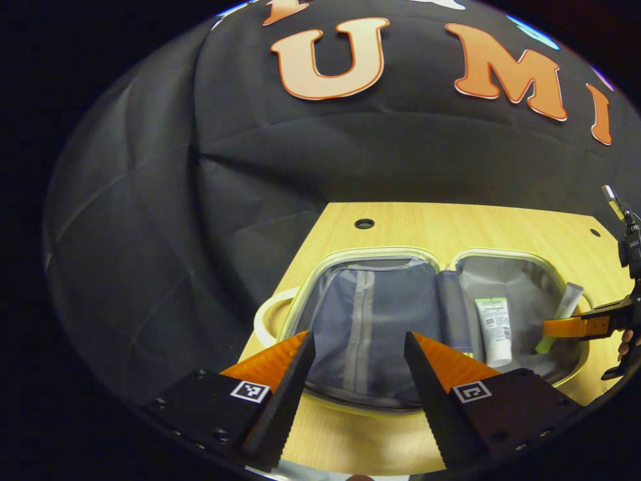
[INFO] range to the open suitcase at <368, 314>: 312 mm
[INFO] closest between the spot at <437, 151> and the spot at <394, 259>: The spot at <394, 259>
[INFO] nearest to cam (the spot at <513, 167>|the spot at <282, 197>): The spot at <513, 167>
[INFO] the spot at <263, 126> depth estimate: 540 mm
